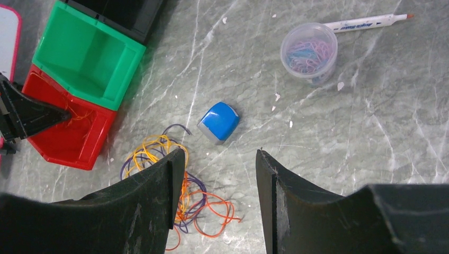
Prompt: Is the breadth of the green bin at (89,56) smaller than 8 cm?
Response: No.

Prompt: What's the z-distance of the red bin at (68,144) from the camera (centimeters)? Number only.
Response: 44.1

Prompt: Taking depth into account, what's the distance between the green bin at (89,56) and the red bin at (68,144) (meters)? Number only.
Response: 0.180

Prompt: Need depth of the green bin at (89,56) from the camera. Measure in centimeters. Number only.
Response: 46.5

